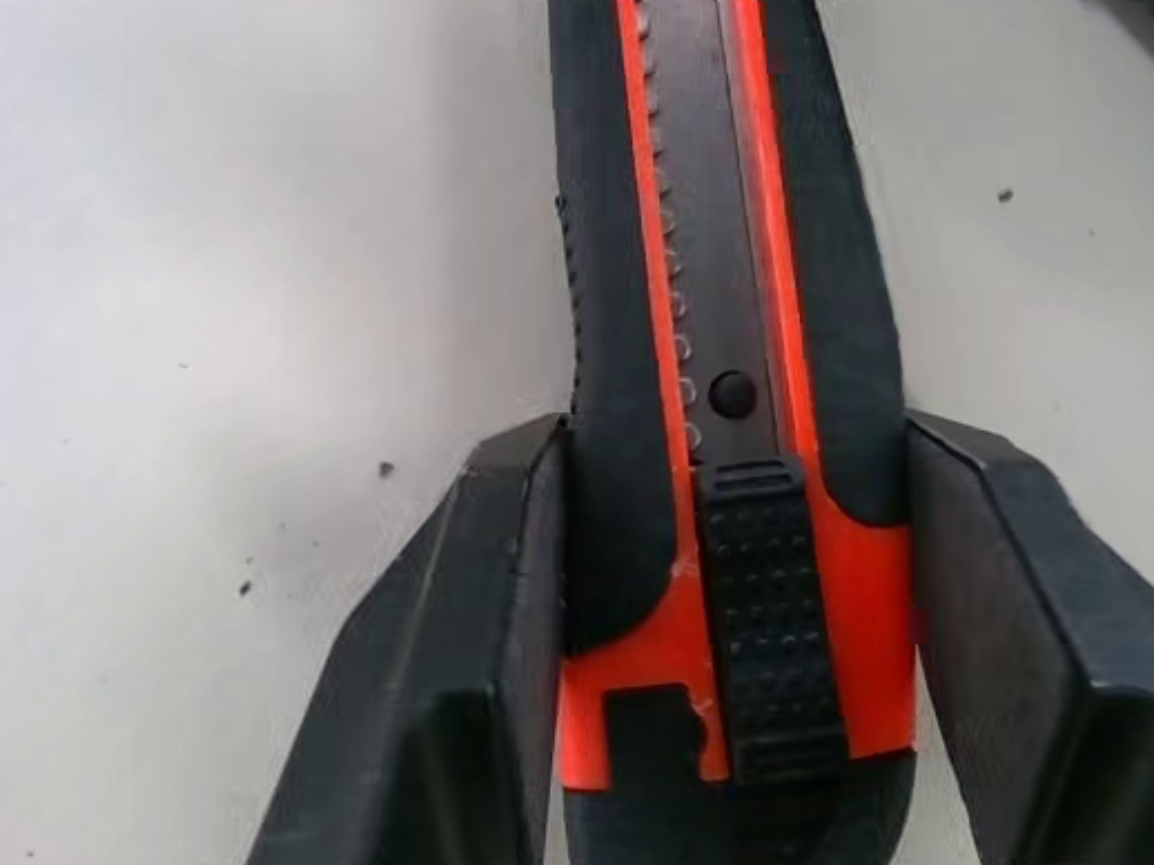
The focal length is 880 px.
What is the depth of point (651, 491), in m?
0.090
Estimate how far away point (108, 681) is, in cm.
9.9
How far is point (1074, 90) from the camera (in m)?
0.111
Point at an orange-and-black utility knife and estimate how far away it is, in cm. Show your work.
Position in the image: (736, 672)
Edges: (577, 379), (898, 373)
Apparent size = √((898 - 577)² + (379 - 373)²) = 321 px
Physical size ≈ 3.4 cm
Depth = focal length × physical size / apparent size = 880 × 3.4 / 321 = 9.3 cm
